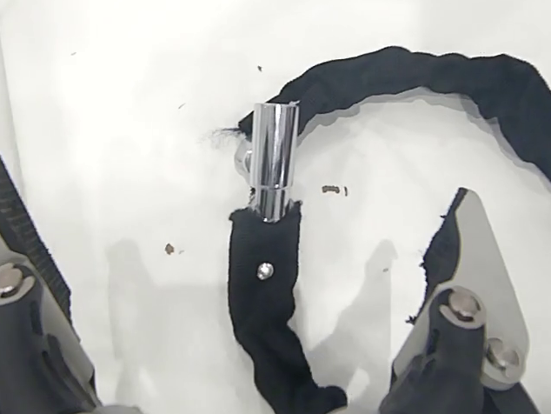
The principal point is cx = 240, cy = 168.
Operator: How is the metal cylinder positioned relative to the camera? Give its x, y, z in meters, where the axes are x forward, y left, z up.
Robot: (0.168, -0.014, 0.007)
